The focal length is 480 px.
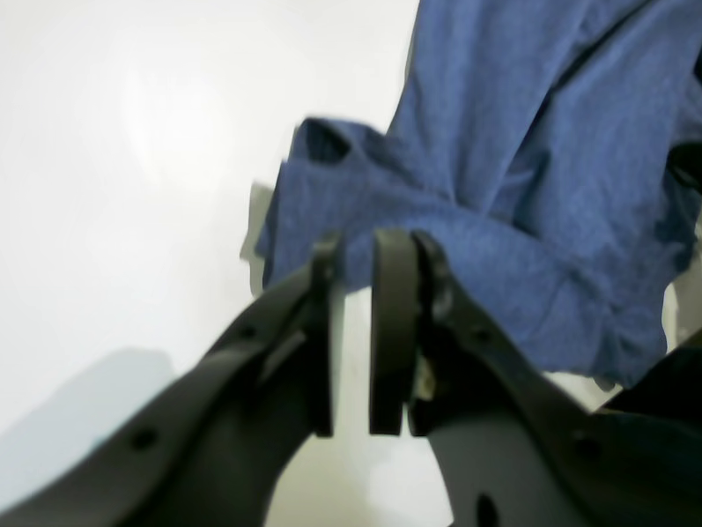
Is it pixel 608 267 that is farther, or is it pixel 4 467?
pixel 608 267

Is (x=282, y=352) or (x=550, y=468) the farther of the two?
(x=282, y=352)

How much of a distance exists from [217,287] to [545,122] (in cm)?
23.6

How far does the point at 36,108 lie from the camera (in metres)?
0.202

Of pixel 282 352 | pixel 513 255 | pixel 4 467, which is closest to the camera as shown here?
pixel 282 352

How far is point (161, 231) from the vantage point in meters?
0.224

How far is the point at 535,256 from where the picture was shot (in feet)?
0.978

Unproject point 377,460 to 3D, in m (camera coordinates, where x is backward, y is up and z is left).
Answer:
(-0.282, -0.118, -0.016)

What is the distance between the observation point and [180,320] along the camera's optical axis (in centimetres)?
22.8

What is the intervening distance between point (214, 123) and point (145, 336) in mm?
104

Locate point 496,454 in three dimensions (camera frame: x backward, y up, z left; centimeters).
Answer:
(-7.1, -2.9, -2.2)

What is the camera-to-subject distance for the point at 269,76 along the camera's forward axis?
0.248 metres

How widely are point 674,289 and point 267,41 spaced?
0.426 metres

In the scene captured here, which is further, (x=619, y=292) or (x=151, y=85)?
(x=619, y=292)

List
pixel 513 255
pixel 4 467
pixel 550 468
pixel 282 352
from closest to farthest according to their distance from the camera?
1. pixel 550 468
2. pixel 282 352
3. pixel 4 467
4. pixel 513 255

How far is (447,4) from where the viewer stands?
0.296 m

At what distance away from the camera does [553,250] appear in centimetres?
31.2

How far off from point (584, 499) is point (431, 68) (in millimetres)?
279

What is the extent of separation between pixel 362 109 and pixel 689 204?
0.323 meters

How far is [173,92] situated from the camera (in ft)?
0.742

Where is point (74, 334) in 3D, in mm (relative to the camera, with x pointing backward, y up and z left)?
(-208, -30, 117)

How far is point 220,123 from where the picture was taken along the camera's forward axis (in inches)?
9.31

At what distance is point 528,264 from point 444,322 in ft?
0.749
